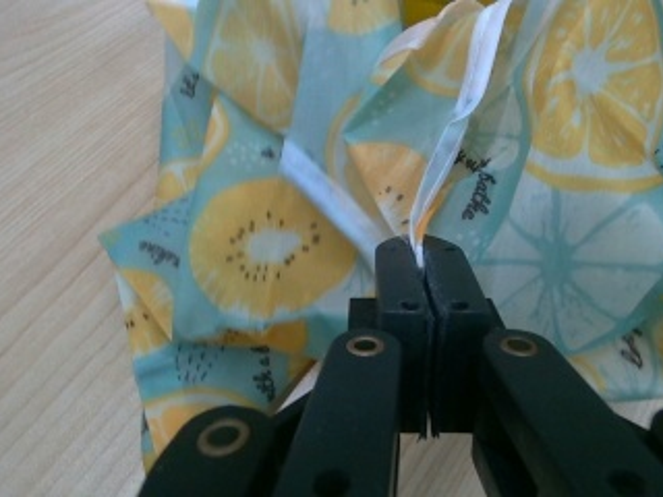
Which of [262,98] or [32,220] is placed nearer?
[262,98]

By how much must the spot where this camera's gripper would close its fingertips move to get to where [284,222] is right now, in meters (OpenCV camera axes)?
(-0.032, -0.015, 0.015)

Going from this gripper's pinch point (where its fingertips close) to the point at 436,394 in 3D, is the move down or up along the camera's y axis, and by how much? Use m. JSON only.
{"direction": "down", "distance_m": 0.019}

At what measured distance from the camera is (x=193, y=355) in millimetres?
133

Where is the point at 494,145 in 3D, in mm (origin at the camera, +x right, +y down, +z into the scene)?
(43, -27, 115)

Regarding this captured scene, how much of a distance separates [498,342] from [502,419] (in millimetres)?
12

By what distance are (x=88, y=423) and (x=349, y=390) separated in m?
0.128

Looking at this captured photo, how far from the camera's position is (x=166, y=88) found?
0.634 feet

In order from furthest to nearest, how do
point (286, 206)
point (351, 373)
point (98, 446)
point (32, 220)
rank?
1. point (32, 220)
2. point (98, 446)
3. point (286, 206)
4. point (351, 373)

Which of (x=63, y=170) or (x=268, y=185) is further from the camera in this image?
(x=63, y=170)

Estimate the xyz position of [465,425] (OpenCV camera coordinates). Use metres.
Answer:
(0.025, 0.033, 0.081)

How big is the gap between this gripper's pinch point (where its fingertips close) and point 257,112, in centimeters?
7.8

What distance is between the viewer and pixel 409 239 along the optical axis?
4.17 inches

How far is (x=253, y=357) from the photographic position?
134 millimetres

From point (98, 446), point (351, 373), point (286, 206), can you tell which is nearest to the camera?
point (351, 373)

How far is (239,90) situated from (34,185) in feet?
0.325

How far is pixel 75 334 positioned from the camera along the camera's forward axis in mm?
165

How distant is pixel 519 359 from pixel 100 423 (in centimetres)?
14.1

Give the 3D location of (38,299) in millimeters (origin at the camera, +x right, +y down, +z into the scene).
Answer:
(-105, 18, 171)

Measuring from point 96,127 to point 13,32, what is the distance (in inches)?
2.89

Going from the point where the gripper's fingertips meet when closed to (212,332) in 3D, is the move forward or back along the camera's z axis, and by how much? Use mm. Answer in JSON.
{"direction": "forward", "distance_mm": 25}

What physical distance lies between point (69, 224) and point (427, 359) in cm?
15.8

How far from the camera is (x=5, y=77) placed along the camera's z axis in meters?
0.211

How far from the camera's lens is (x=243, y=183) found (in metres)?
0.138

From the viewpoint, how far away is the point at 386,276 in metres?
0.089

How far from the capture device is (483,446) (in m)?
0.074
